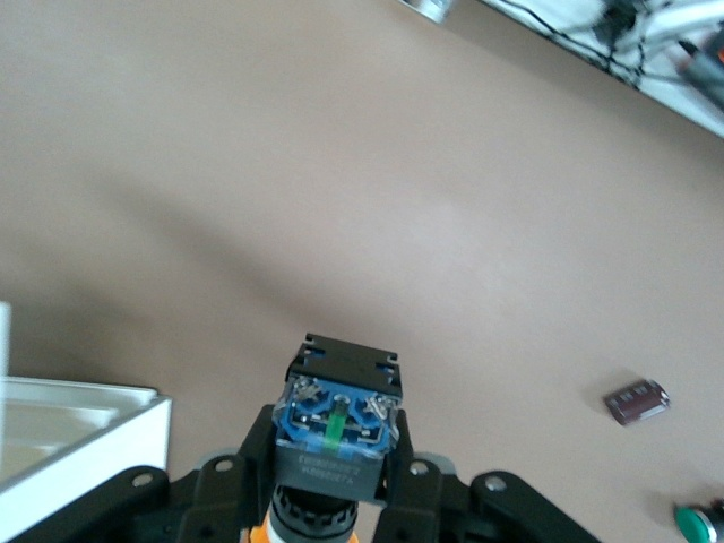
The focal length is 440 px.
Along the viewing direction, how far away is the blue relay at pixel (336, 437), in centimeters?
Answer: 12.7 cm
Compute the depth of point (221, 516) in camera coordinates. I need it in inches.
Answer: 3.6 in
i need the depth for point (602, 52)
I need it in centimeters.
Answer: 45.8 cm
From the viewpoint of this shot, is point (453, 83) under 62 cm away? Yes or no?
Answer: yes
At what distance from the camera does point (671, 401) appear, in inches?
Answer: 18.4 in
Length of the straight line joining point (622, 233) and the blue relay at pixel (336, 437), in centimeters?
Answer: 45.0 cm
